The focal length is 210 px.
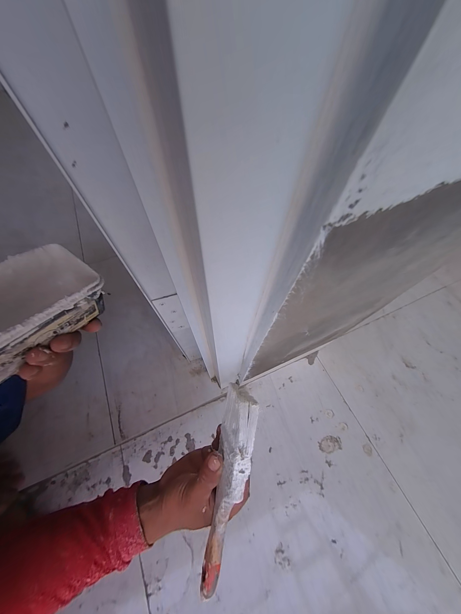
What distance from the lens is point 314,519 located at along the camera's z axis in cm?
40.0

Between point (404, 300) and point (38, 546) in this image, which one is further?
point (404, 300)

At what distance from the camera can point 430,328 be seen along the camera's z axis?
23.12 inches

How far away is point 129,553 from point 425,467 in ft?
1.877

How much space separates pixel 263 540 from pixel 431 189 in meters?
0.566

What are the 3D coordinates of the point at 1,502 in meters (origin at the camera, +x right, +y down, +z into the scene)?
(-0.396, 0.340, 0.364)

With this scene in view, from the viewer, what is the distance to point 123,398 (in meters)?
0.471

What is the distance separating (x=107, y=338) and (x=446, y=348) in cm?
89.1

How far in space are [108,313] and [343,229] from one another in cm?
61.5

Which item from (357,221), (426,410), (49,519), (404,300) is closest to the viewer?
(357,221)

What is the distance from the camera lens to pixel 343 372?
52.9 centimetres

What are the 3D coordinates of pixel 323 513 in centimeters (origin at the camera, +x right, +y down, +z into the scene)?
(18.1, 40.0, 40.6)

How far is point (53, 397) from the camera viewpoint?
0.470 metres

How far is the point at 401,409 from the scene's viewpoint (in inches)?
19.34

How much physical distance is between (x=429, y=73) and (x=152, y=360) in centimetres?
54.8

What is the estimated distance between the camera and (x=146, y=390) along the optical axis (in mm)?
478

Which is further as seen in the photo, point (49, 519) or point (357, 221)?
point (49, 519)

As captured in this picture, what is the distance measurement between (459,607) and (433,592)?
0.132ft

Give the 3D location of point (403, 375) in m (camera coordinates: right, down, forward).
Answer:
(0.437, 0.172, 0.529)

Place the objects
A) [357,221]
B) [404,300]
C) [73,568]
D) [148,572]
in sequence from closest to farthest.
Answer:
[357,221]
[73,568]
[148,572]
[404,300]

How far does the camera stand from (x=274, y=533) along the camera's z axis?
39.2 cm

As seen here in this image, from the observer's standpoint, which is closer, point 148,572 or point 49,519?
point 49,519

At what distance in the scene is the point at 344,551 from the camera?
1.267 feet
